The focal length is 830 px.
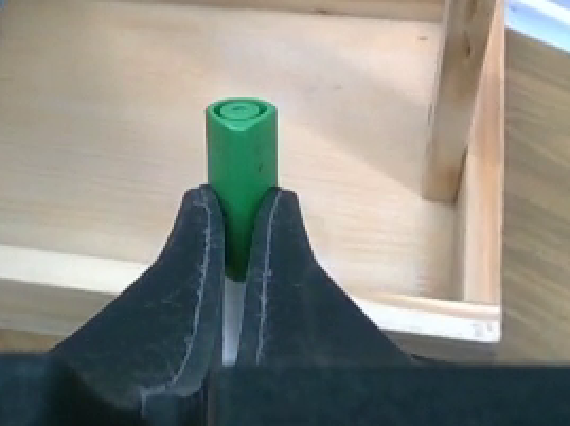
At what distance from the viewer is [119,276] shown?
348 millimetres

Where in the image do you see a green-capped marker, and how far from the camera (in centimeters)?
(238,157), 12.8 centimeters

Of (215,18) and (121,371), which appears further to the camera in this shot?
(215,18)

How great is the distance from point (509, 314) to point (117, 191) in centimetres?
20.1

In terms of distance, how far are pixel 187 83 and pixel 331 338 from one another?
399 millimetres

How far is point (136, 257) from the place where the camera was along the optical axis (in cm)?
40.9

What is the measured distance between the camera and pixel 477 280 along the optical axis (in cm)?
33.8

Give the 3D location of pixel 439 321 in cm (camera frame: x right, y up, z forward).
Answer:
(5.9, -4.1, 32.8)

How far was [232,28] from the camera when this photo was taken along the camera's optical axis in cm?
49.2

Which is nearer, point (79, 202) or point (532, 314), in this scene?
point (532, 314)

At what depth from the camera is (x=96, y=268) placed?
13.83 inches

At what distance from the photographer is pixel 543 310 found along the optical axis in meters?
0.389

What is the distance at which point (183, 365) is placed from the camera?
3.11 inches

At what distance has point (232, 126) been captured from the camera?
0.413ft

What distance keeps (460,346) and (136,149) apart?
0.206 m

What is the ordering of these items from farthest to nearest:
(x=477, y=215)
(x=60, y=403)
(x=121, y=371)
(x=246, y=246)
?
(x=477, y=215) → (x=246, y=246) → (x=121, y=371) → (x=60, y=403)

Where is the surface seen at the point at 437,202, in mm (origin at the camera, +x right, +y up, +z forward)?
(75, 6, 415)

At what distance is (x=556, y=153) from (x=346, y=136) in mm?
110
